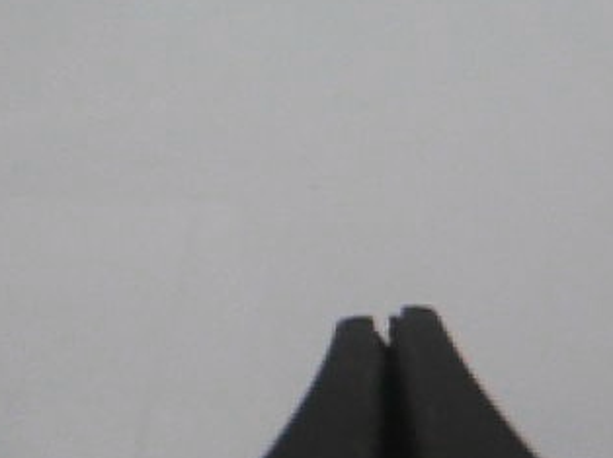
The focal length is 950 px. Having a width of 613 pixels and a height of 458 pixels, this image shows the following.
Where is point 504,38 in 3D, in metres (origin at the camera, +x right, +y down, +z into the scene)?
(0.062, -0.060, 0.291)

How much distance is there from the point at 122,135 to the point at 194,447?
0.099 meters

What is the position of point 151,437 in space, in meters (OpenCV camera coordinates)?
(-0.047, 0.063, 0.310)

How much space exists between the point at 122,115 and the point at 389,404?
21.6 cm

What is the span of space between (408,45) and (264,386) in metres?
0.116

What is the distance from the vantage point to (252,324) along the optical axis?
30.5cm

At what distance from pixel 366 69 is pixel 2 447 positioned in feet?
0.523

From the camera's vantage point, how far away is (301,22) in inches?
11.44

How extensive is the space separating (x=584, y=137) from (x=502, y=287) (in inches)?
2.14

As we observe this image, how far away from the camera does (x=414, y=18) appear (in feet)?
0.954

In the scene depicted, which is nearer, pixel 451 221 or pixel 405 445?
pixel 405 445

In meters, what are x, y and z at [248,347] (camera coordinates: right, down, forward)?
(-0.018, 0.037, 0.307)

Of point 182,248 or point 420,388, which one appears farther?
point 182,248

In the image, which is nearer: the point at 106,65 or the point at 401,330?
the point at 401,330

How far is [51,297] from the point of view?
304 millimetres

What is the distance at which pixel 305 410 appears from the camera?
92mm

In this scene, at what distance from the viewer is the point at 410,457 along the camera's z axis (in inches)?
3.45

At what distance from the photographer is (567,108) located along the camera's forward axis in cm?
29.3

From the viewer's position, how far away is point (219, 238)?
0.986 feet

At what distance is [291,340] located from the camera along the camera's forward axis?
307 mm

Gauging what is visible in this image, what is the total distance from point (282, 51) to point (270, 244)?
0.060m
